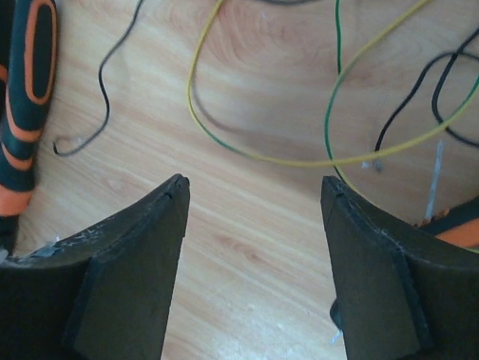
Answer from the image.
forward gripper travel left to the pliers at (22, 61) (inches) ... 3.1
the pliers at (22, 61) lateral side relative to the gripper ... left
